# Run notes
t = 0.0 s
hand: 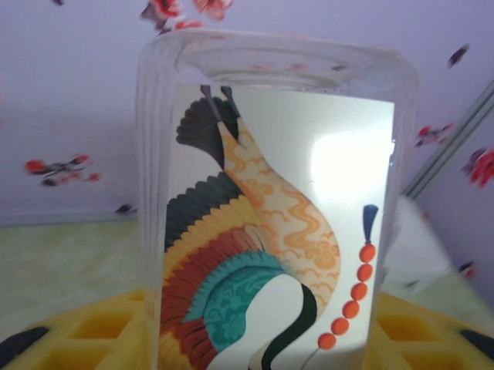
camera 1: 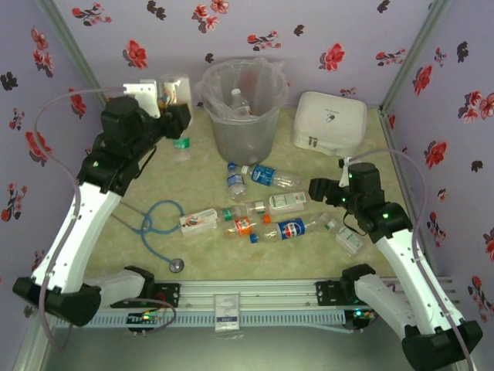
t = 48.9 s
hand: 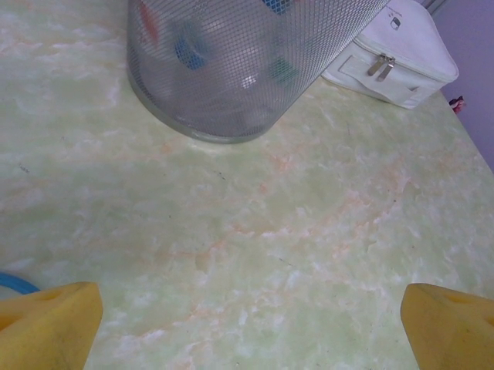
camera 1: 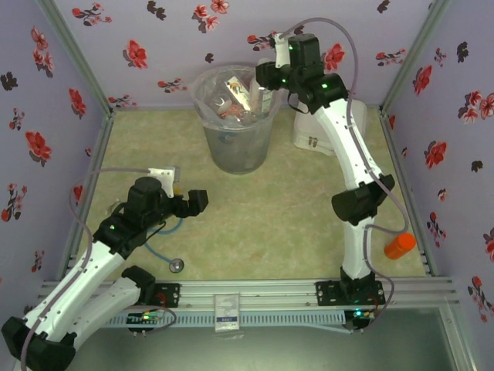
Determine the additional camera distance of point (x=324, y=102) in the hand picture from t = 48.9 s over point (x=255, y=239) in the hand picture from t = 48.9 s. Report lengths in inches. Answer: 6.4in
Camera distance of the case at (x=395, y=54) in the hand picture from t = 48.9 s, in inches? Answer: 18.6in
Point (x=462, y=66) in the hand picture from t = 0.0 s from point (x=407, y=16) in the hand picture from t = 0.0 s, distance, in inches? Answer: 8.6in
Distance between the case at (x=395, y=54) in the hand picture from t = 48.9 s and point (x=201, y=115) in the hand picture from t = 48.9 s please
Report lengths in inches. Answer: 13.6in
